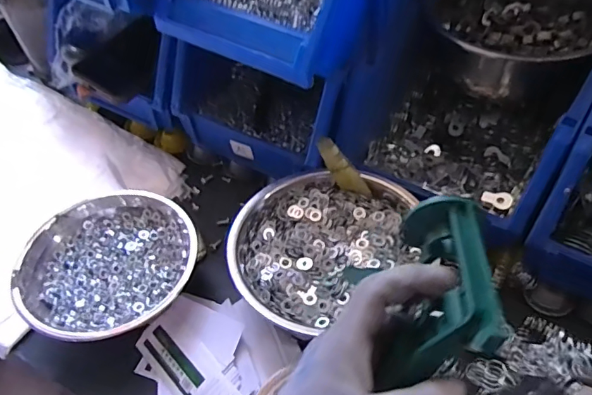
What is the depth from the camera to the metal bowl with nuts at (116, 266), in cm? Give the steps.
Edges: (14, 270), (193, 270)
True size across the view ≈ 17.6 cm
Size in pixels = 193 - 14 = 179 px
Focal length ≈ 480 px
Depth = focal length * true size / size in pixels = 480 * 17.6 / 179 = 47.2 cm
